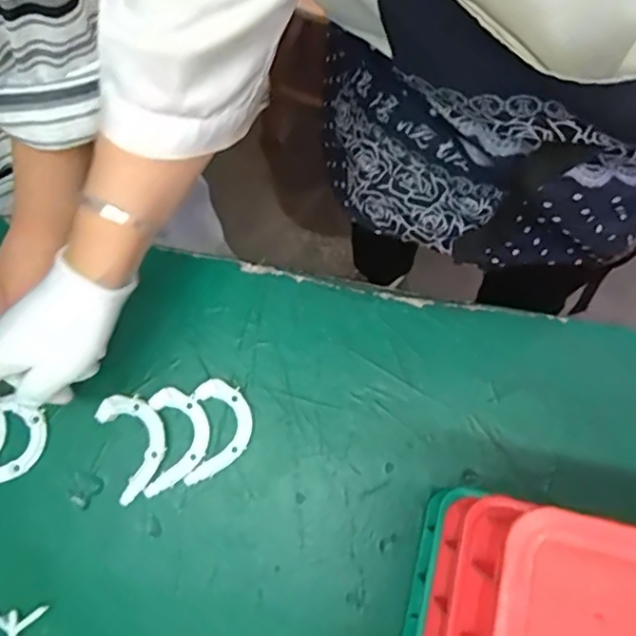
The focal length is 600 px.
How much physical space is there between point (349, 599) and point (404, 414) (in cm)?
14.9

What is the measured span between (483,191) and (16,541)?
458mm

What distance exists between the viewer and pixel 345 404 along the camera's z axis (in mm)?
502

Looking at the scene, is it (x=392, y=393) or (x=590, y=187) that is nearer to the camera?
(x=590, y=187)

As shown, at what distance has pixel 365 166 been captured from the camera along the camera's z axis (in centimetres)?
51.1

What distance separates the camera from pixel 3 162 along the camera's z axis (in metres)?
0.468

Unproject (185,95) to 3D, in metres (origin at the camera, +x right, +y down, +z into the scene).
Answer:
(-0.074, -0.124, 0.329)

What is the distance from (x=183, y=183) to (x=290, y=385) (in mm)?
203

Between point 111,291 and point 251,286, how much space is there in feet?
0.551

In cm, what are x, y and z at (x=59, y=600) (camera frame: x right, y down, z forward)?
(-20.2, 22.1, 47.0)

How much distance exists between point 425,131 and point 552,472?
11.14 inches

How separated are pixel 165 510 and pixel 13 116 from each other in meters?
0.314

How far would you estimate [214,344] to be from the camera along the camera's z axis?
516 millimetres

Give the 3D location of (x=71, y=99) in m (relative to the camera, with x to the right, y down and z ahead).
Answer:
(-0.151, -0.134, 0.358)

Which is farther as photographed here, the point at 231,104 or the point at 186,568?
the point at 186,568

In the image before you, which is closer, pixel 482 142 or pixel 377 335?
pixel 482 142

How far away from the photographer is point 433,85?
325 mm

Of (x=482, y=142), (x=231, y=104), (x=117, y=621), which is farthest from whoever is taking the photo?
(x=117, y=621)

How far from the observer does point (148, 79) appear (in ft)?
1.039

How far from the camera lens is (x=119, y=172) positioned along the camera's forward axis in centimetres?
36.2

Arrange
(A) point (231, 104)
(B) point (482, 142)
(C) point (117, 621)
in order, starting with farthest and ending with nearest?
1. (C) point (117, 621)
2. (B) point (482, 142)
3. (A) point (231, 104)

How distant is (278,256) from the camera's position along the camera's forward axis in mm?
1335

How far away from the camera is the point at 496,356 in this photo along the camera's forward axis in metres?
0.515
